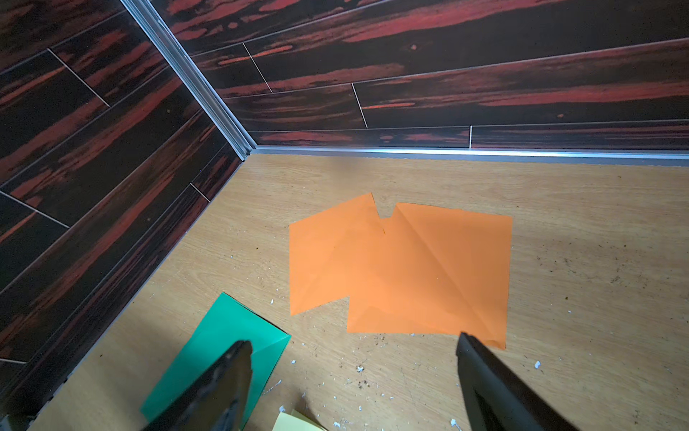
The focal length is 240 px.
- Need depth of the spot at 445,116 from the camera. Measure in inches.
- Approximately 18.7 inches.
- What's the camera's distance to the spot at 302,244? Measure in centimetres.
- Roughly 48.5 centimetres from the viewpoint.
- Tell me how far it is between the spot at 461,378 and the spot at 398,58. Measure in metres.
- About 0.458 metres, straight-line.
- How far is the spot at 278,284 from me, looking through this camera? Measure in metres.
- I'd estimate 0.446 metres.
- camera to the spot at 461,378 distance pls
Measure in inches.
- About 3.6 inches.
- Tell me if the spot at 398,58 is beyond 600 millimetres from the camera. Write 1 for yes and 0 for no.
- 0
